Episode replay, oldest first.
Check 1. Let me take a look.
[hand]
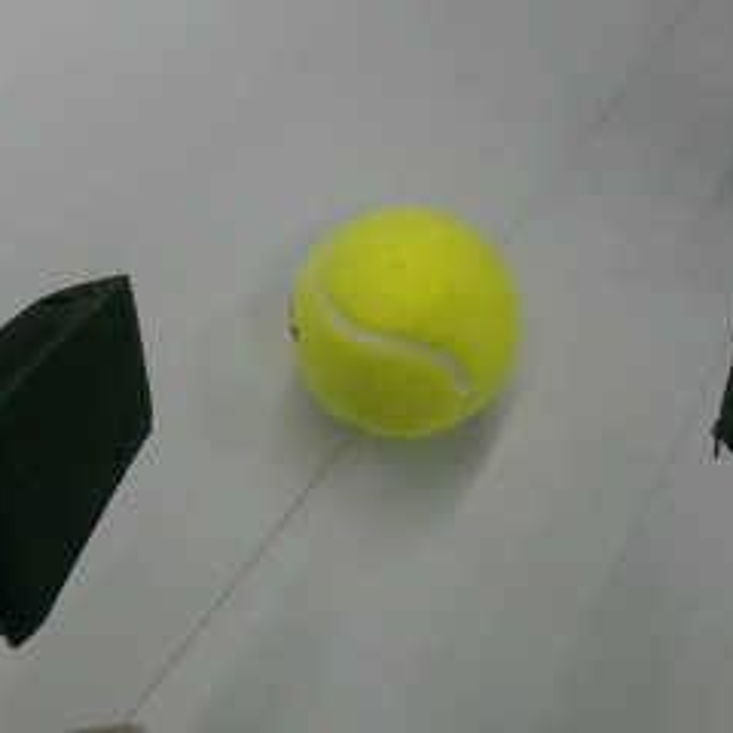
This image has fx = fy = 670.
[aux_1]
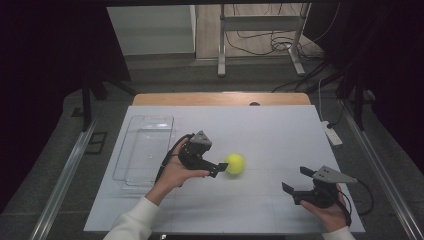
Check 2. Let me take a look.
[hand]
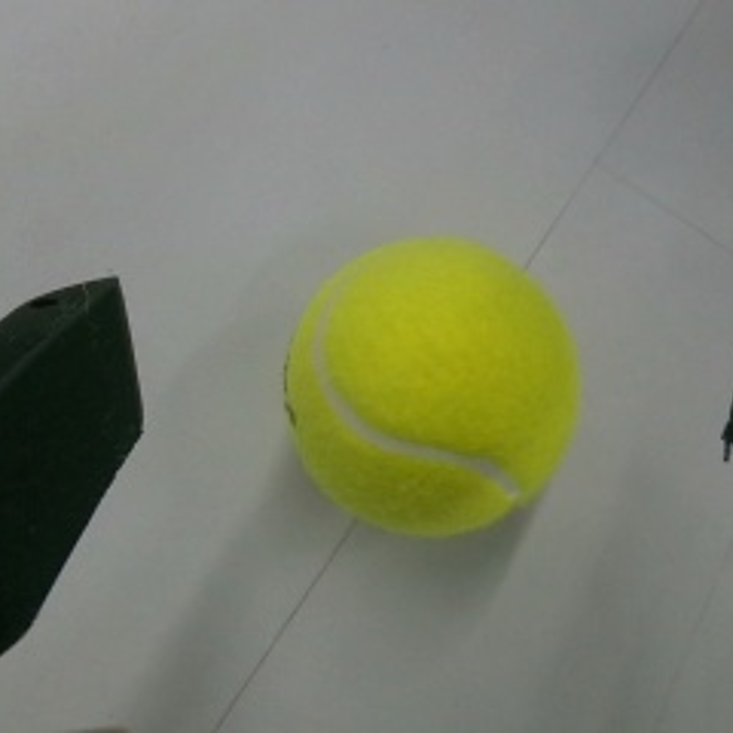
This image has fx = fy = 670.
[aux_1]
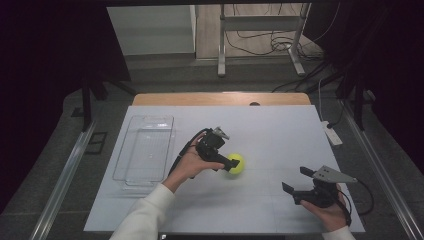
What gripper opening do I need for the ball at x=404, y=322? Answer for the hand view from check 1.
approx. 2.5 inches
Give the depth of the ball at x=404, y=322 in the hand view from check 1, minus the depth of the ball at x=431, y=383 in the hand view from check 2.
1.7 inches
